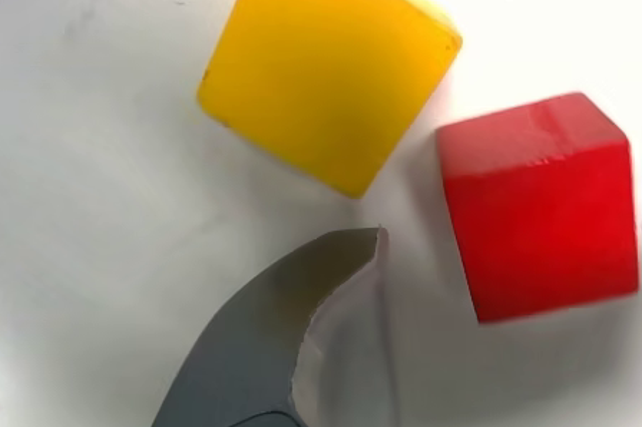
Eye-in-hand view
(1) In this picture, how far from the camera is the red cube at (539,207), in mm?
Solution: 120 mm
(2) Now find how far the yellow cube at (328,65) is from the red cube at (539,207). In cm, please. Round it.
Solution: 5 cm
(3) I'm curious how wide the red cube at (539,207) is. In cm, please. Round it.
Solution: 4 cm
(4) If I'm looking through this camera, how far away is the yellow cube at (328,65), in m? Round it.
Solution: 0.11 m
